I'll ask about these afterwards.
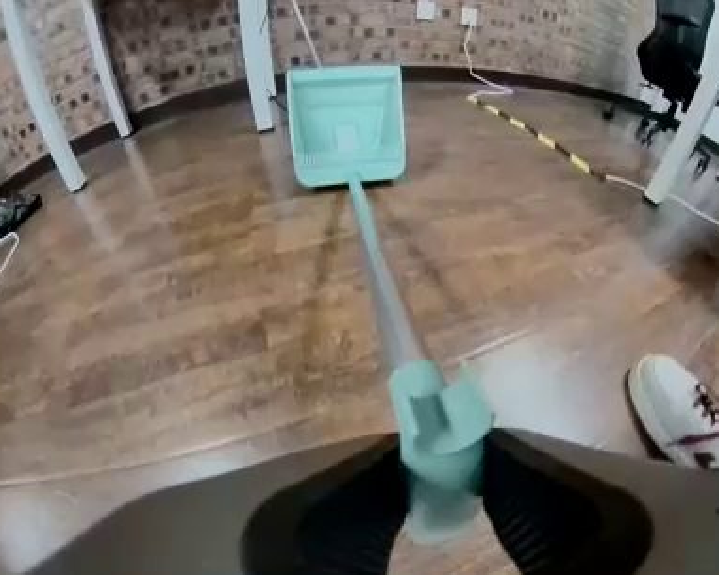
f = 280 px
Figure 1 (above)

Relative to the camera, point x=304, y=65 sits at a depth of 1180 mm.
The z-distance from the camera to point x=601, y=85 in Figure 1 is 1391 mm.
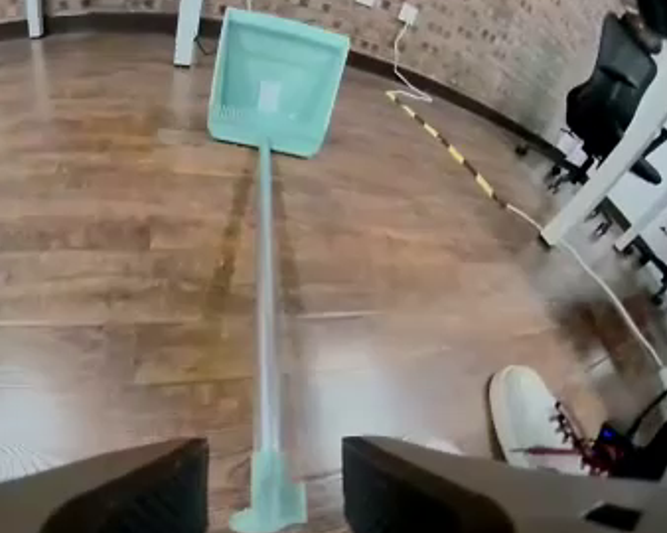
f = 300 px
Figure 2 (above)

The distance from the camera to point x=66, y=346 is 200 mm.
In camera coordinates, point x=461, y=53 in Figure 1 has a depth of 1228 mm.
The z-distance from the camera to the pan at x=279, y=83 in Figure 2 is 563 mm.
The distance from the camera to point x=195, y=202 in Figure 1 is 611 mm.
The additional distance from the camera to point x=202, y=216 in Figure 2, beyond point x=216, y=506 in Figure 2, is 196 mm.
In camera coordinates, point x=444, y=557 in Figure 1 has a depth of 202 mm.
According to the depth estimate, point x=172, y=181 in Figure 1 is 696 mm from the camera.
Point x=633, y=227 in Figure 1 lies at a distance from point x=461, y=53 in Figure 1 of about 1372 mm.
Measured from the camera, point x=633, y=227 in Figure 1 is 475 mm away.
